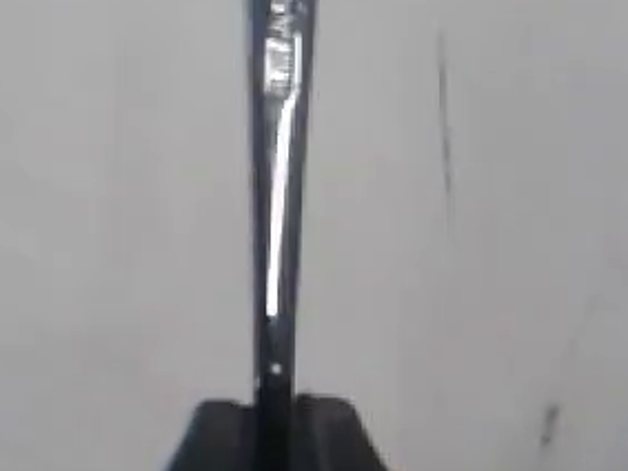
Prompt: What depth would a depth sensor at the camera report for the spot at pixel (74, 412)?
A) 7 cm B) 18 cm C) 12 cm
Response: B) 18 cm

Prompt: Looking at this photo, what's the depth of the spot at pixel (209, 209)?
A) 11 cm B) 19 cm
Response: B) 19 cm

Prompt: So how far away from us is the spot at pixel (558, 303) in this picture?
A) 21 cm B) 11 cm C) 3 cm D) 6 cm
Response: A) 21 cm

Prompt: How far off is the spot at pixel (125, 403) from whoever took this picture?
A) 98 cm B) 32 cm C) 19 cm D) 56 cm
Response: C) 19 cm

Prompt: What's the distance to the spot at pixel (518, 267) from the camera position?
A) 196 cm B) 20 cm C) 43 cm D) 92 cm
Response: B) 20 cm

Prompt: Depth estimate for the spot at pixel (578, 443), please.
A) 44 cm B) 21 cm C) 92 cm
Response: B) 21 cm

Prompt: Calculate the distance from the spot at pixel (518, 267) to the spot at pixel (578, 443).
A) 7 cm B) 2 cm C) 3 cm
Response: C) 3 cm

